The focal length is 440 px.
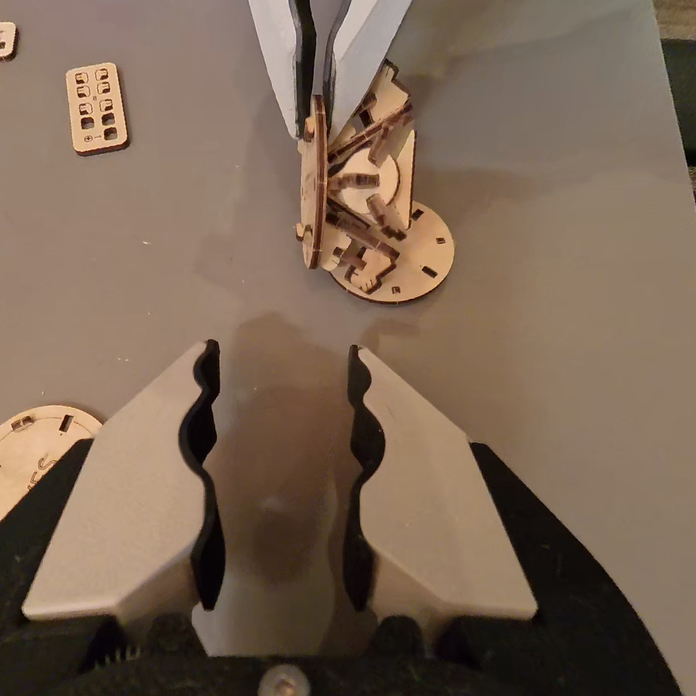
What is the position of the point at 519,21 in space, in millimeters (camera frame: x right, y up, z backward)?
(86, 168, -267)

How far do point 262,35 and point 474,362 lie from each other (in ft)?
0.422

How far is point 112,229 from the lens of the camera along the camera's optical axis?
185 millimetres

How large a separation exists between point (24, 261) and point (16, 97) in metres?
0.096

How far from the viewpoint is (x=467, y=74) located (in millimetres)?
246

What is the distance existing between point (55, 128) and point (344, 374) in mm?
182

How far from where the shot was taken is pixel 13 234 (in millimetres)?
178

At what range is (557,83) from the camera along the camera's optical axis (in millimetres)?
249

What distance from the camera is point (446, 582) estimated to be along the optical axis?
0.065 meters

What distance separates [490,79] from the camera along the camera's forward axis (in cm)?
24.6

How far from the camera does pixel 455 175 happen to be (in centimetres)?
21.8

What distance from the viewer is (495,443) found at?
0.546ft

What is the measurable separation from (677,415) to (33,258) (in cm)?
26.2

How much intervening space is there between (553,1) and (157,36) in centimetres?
21.3

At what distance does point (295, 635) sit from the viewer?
13.0cm

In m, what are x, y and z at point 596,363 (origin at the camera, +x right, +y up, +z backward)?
(0.094, -0.009, -0.186)

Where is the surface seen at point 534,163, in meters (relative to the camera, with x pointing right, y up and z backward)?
(0.082, 0.081, -0.226)
